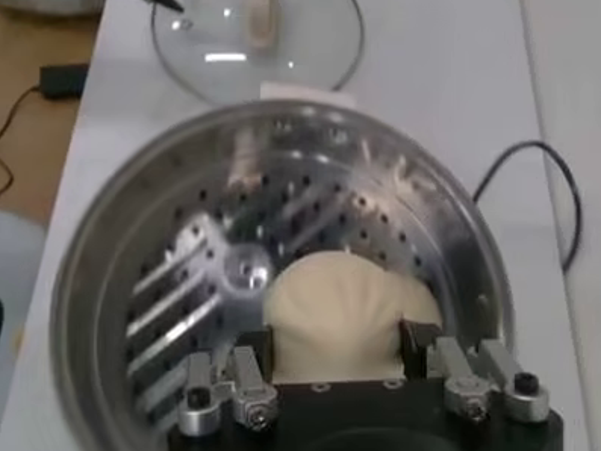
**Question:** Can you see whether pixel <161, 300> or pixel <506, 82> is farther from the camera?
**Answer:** It's pixel <506, 82>.

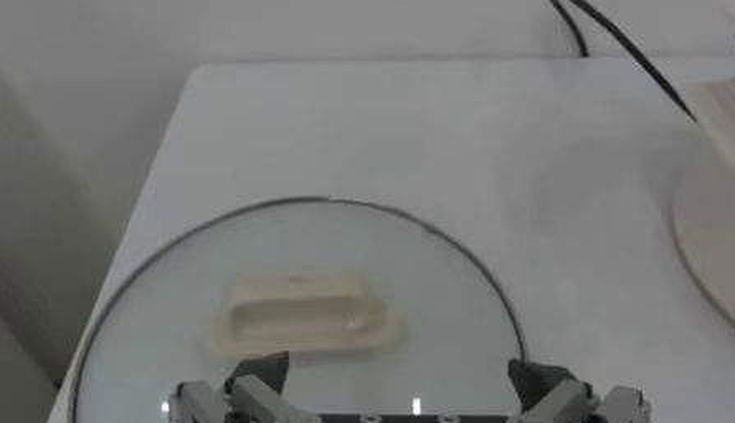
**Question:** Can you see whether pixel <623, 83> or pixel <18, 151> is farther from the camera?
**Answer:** It's pixel <18, 151>.

